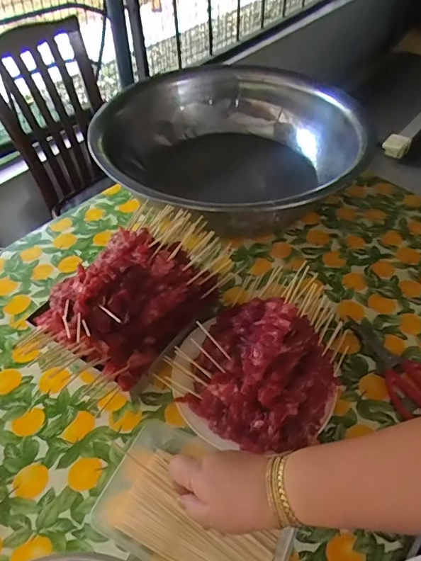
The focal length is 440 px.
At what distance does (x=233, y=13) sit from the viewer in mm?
2139

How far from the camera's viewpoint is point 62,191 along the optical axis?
1534mm

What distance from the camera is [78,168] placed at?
154.3 cm

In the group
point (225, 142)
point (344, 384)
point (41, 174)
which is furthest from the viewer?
point (41, 174)

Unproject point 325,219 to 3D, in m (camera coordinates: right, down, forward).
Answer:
(0.257, -0.135, 0.988)

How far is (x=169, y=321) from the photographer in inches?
27.69

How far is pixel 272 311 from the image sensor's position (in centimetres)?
68.1

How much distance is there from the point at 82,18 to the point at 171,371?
131.9 centimetres

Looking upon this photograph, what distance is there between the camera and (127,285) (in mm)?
682

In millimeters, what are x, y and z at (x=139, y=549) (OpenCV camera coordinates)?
(-86, 329, 541)

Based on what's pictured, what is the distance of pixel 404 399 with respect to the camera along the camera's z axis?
686 millimetres

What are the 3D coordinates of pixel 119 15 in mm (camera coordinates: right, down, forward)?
(-320, -929, 1553)

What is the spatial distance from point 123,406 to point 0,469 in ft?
0.610

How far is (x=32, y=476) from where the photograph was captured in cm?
61.5

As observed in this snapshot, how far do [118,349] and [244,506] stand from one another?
319 millimetres

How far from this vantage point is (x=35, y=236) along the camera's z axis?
961mm

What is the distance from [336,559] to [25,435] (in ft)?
1.498

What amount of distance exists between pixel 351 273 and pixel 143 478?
1.773 ft

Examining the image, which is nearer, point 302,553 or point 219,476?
point 219,476

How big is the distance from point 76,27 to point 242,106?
68.0 cm

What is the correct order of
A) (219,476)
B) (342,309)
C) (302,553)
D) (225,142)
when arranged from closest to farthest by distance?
(219,476), (302,553), (342,309), (225,142)

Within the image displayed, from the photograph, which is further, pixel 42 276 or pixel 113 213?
pixel 113 213

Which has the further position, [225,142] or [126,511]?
[225,142]
